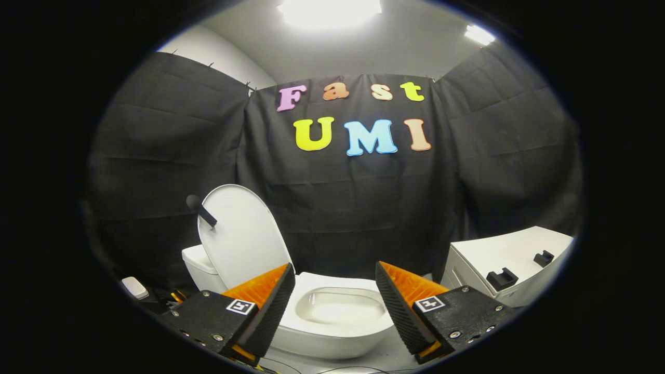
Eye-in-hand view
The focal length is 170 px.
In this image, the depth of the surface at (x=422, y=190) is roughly 113.1 centimeters.
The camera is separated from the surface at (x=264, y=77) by 180.0 centimeters.
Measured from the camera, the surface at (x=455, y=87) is 98.9 centimeters away.
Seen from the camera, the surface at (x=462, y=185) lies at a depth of 105.1 centimeters.
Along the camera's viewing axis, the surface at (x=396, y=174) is 114.2 centimeters out.
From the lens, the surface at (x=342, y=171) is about 117.0 centimeters away.
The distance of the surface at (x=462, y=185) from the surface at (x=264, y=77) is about 294.0 centimeters.
